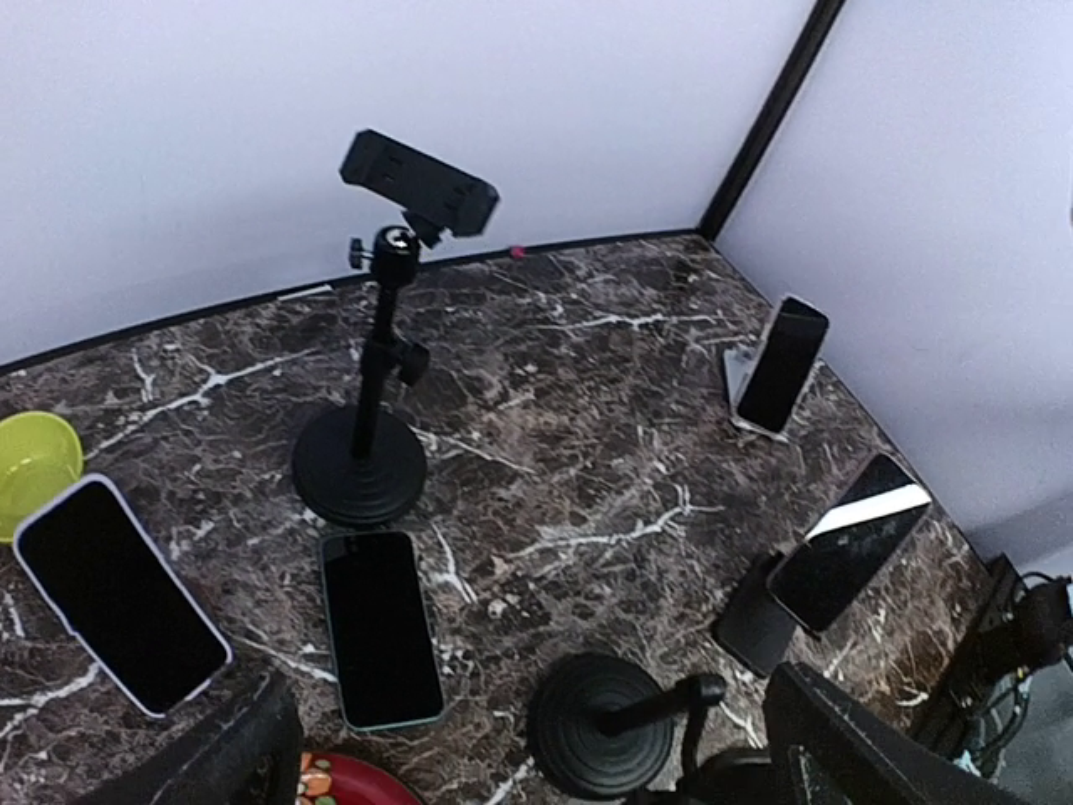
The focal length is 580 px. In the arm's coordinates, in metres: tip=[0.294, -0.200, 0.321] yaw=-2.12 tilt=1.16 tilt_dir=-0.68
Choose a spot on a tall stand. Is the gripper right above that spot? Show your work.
Tall stand: pixel (389, 319)
Spot straight below the gripper: (402, 785)
Offset right in the image ~ -0.049 m
Offset up in the image ~ 0.244 m
Image right, in the arm's axes = (cos(yaw), sin(yaw)) = (cos(-2.12), sin(-2.12)) = (-0.522, -0.853)
Image up, in the arm's axes = (-sin(yaw), cos(yaw)) = (0.853, -0.522)
Move = offset right * image right + offset up * image up = -0.049 * (-0.522, -0.853) + 0.244 * (0.853, -0.522) = (0.234, -0.086) m
New position = tip + move = (0.294, -0.200) + (0.234, -0.086) = (0.528, -0.286) m
Distance to move = sqrt(0.234**2 + (-0.086)**2) = 0.249 m
Lined up (within 0.02 m)? 0.249 >= 0.02, so no
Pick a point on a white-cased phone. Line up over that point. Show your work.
White-cased phone: pixel (118, 592)
Spot straight below the gripper: (402, 785)
Offset right in the image ~ -0.185 m
Offset up in the image ~ 0.073 m
Image right, in the arm's axes = (cos(yaw), sin(yaw)) = (cos(-2.12), sin(-2.12)) = (-0.522, -0.853)
Image up, in the arm's axes = (-sin(yaw), cos(yaw)) = (0.853, -0.522)
Move = offset right * image right + offset up * image up = -0.185 * (-0.522, -0.853) + 0.073 * (0.853, -0.522) = (0.159, 0.120) m
New position = tip + move = (0.294, -0.200) + (0.159, 0.120) = (0.453, -0.080) m
Distance to move = sqrt(0.159**2 + 0.120**2) = 0.199 m
Already lined up (within 0.02 m)? 0.199 >= 0.02, so no
